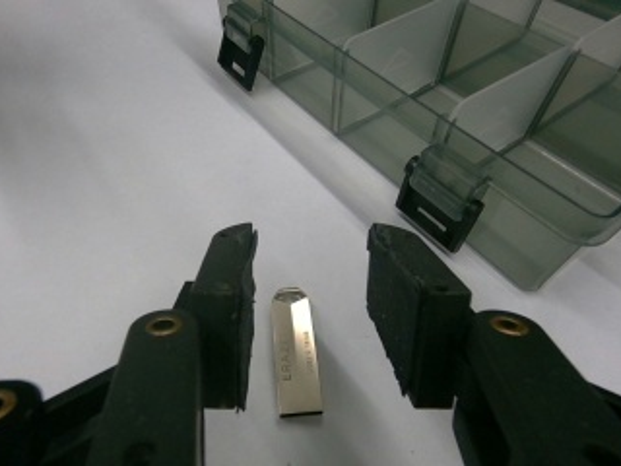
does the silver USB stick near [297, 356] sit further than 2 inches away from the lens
Yes.

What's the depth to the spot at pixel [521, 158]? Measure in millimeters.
Approx. 178 millimeters.

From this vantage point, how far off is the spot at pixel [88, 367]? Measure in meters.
Approx. 0.121 meters.

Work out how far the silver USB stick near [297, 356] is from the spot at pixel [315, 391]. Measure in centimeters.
Approx. 1.1 centimeters.

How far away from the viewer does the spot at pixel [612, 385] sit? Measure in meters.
Approx. 0.125 meters.

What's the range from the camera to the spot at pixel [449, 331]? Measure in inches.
Approx. 2.7 inches.

